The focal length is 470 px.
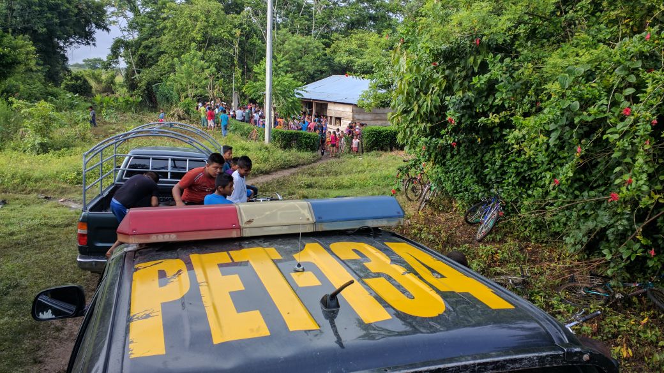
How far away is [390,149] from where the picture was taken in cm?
2256

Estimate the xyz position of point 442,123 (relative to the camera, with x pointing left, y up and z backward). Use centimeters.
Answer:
(-197, 113, -848)

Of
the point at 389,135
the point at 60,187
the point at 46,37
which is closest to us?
the point at 60,187

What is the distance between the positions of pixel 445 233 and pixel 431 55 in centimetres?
314

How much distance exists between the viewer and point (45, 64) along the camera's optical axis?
118 ft

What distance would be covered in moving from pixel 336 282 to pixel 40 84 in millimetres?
32562

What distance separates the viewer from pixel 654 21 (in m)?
5.93

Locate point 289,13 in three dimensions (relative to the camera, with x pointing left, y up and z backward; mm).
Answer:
(3724, 15176, -41562)

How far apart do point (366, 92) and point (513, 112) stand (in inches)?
185

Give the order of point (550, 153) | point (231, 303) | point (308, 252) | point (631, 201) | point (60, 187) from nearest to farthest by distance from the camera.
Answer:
point (231, 303), point (308, 252), point (631, 201), point (550, 153), point (60, 187)

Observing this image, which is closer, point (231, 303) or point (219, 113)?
point (231, 303)

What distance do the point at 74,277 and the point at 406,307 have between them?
632 centimetres

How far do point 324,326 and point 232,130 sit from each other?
897 inches

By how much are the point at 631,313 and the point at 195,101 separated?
26997 millimetres

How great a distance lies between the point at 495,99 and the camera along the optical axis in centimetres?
719

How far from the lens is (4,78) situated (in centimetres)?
1977

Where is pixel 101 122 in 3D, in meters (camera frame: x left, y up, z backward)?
(12.77, 3.54, -26.30)

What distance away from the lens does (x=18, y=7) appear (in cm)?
3161

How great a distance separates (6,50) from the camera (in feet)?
57.5

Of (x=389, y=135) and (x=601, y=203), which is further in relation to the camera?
(x=389, y=135)

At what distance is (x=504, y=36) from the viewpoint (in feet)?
23.4

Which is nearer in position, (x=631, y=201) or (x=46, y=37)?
(x=631, y=201)

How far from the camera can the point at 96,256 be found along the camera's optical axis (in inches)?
229
